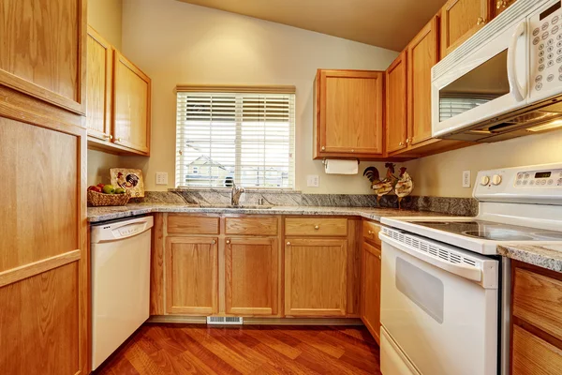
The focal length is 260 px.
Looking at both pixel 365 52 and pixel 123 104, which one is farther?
pixel 365 52

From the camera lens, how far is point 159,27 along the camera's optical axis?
2.51 meters

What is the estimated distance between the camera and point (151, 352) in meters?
1.65

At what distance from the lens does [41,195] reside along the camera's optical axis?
3.51ft

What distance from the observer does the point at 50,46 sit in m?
1.08

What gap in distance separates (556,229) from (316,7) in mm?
2180

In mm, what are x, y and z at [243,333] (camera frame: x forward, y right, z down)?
(1874, -278, 1068)

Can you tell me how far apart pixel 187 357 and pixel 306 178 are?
1682 mm

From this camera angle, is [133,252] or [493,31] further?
[133,252]

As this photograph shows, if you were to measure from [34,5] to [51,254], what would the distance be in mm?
1017

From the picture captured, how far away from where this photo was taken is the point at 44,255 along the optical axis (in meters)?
1.08

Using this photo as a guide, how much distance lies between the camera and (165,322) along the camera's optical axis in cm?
199

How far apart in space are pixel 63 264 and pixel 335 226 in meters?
1.61

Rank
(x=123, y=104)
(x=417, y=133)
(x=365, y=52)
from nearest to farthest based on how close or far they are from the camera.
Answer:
(x=417, y=133)
(x=123, y=104)
(x=365, y=52)

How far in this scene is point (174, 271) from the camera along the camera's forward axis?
1.96 metres

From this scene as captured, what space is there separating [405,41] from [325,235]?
1.89m

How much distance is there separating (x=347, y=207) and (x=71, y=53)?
2120mm

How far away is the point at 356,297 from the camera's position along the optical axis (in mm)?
1931

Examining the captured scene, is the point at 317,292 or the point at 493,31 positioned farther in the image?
the point at 317,292

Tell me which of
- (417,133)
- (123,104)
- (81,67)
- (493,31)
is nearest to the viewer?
(493,31)

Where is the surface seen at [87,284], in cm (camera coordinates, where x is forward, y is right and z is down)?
(136, -103, 52)

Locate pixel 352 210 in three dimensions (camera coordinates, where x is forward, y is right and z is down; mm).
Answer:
(2004, 562, 180)

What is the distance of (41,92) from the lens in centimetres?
103
